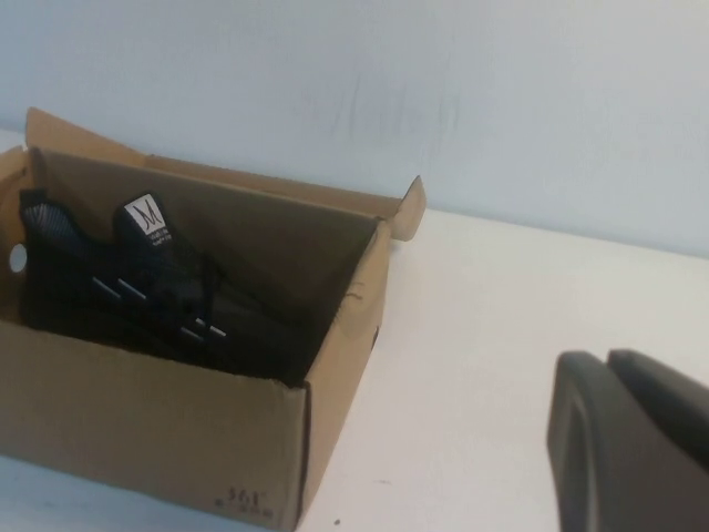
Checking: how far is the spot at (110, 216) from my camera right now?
The camera is 23.0 in from the spot at (110, 216).
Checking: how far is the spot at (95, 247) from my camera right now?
The camera is 20.5 in from the spot at (95, 247).
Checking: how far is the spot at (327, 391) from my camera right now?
The camera is 15.0 in from the spot at (327, 391).
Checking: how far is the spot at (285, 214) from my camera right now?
The camera is 21.4 in from the spot at (285, 214).
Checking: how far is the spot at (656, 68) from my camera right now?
The camera is 26.5 in from the spot at (656, 68).
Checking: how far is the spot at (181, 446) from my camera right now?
The camera is 15.3 in from the spot at (181, 446).
